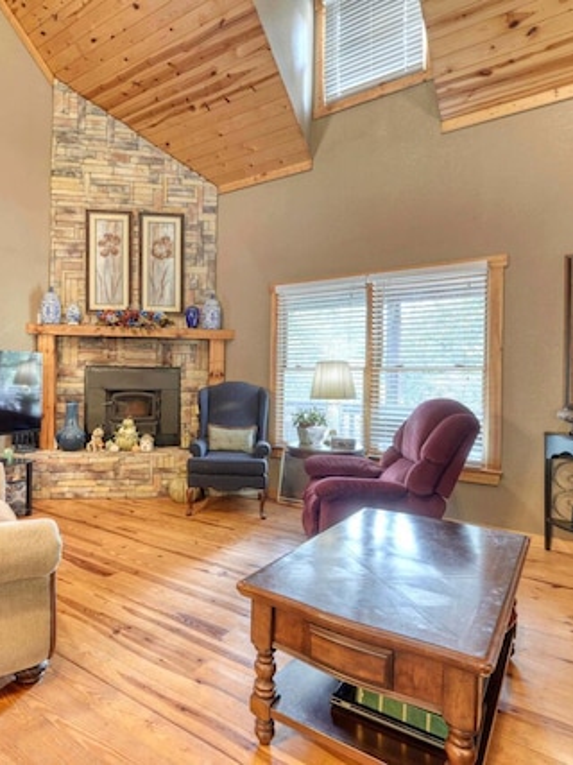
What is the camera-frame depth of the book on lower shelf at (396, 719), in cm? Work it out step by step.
Edge pixels: (335, 691), (446, 735)
True span across the line of sight ≈ 37.7 cm
Apparent span = √((446 − 335)² + (735 − 691)²) = 119 px
Focal length ≈ 490 px
Depth = focal length × true span / apparent span = 490 × 37.7 / 119 = 155.2 cm
